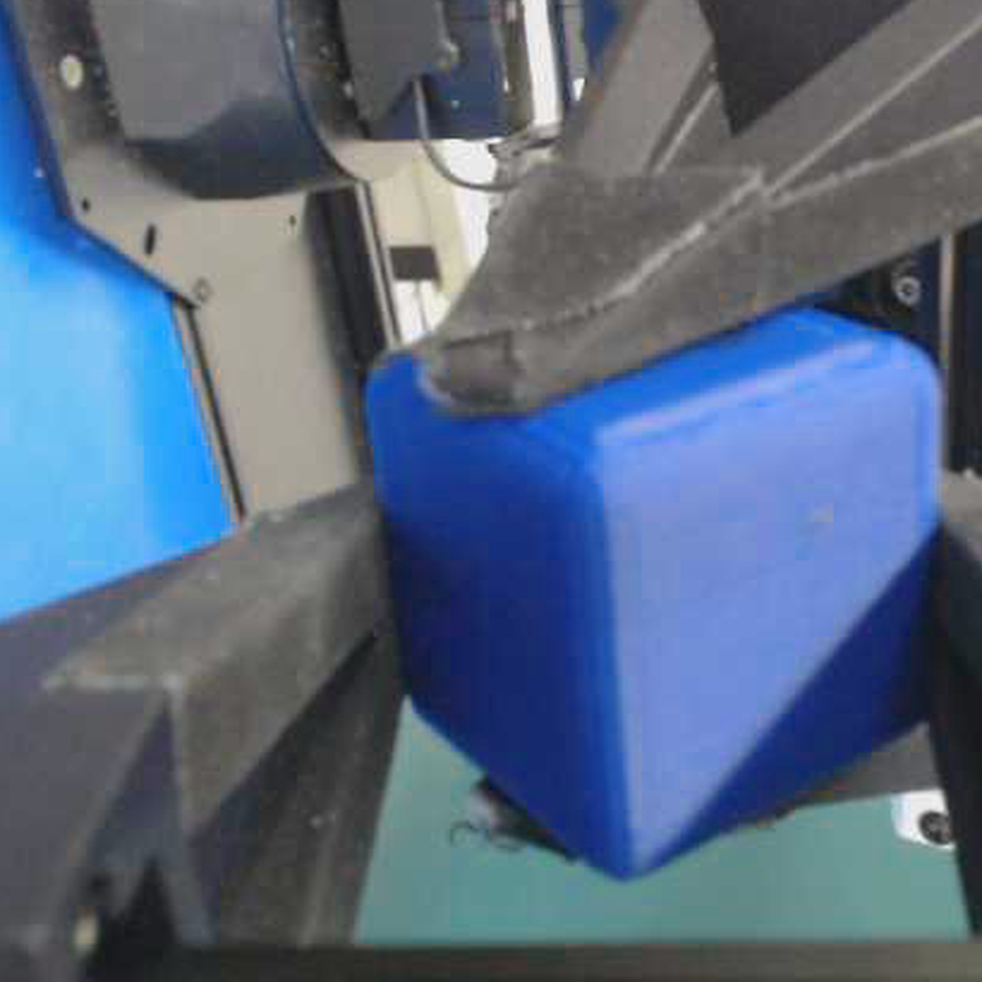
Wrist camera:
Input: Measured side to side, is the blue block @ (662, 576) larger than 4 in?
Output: no
